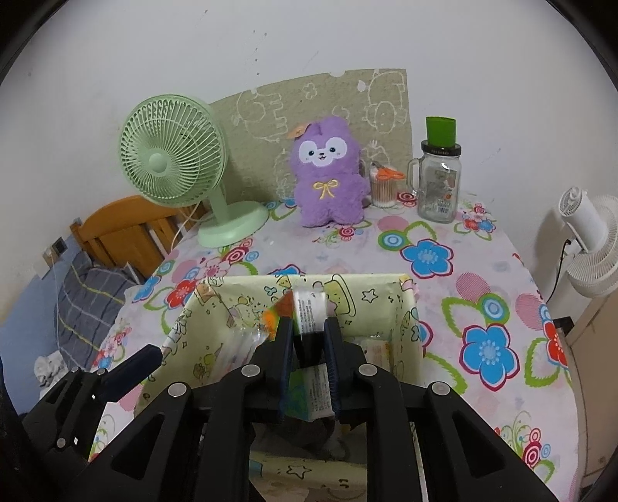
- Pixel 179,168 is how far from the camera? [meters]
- 0.323 meters.
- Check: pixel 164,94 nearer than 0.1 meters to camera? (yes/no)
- No.
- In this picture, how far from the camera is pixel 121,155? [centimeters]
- 30.4 centimeters.
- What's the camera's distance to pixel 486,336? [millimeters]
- 207 millimeters.
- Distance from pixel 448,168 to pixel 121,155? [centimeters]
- 57.6 centimeters.
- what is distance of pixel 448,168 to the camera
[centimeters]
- 31.9 centimeters.
